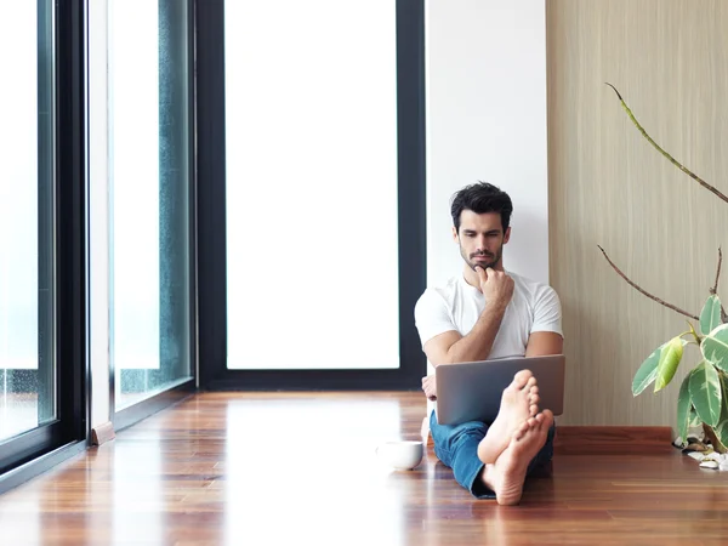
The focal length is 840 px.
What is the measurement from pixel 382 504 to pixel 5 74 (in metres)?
1.72

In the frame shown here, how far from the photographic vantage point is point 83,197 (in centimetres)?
303

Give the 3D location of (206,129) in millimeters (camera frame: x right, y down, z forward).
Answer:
(-917, -840, 4934)

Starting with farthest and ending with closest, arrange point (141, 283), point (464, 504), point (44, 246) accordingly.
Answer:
1. point (141, 283)
2. point (44, 246)
3. point (464, 504)

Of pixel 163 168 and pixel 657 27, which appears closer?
pixel 657 27

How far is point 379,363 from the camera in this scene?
16.2ft

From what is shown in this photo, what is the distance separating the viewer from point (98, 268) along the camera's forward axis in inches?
126

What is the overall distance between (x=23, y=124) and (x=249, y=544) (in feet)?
5.36

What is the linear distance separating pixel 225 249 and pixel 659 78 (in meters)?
2.73

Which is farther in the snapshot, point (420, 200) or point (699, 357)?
point (420, 200)

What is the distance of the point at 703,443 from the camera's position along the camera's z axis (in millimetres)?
2914

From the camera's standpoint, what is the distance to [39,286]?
285cm

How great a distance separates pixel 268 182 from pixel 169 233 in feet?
2.62

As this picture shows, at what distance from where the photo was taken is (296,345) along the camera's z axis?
496 centimetres

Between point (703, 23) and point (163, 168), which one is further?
point (163, 168)

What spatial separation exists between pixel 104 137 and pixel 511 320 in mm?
1710

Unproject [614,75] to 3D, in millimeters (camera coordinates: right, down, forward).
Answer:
(913, -719, 3080)

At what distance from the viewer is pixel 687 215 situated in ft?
10.0

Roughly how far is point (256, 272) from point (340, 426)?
1.65 m

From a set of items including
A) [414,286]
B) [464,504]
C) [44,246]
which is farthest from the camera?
[414,286]

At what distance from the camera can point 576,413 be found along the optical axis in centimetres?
309

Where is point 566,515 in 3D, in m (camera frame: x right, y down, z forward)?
(0.50, 0.60, 2.11)

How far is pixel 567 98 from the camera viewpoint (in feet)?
10.2
